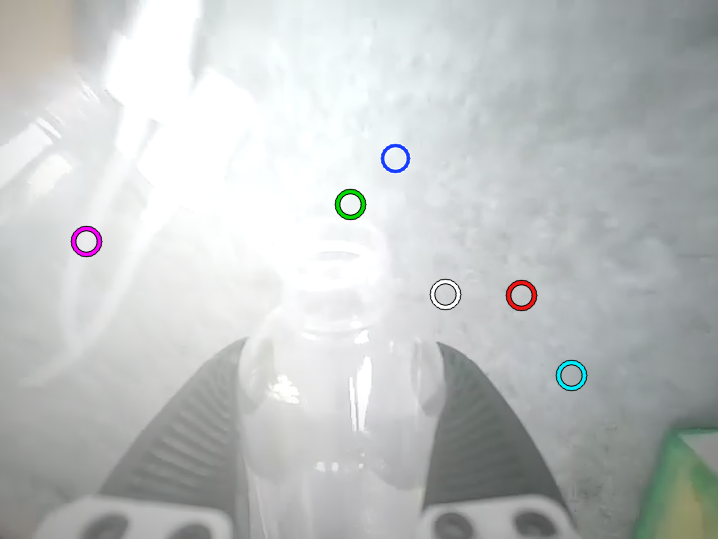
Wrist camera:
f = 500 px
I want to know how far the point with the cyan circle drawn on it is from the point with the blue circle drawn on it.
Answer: 12.8 centimetres
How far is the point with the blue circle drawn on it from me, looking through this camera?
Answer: 19.1 centimetres
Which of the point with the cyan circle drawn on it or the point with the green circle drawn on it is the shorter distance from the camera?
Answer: the point with the green circle drawn on it
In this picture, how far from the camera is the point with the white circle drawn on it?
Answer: 21.4 centimetres
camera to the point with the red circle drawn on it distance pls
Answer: 21.5 centimetres
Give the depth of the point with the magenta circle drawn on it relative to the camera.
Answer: 20.3 centimetres
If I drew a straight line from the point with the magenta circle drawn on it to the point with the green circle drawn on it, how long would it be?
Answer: 10.7 centimetres
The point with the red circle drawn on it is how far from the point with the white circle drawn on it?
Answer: 3.2 centimetres
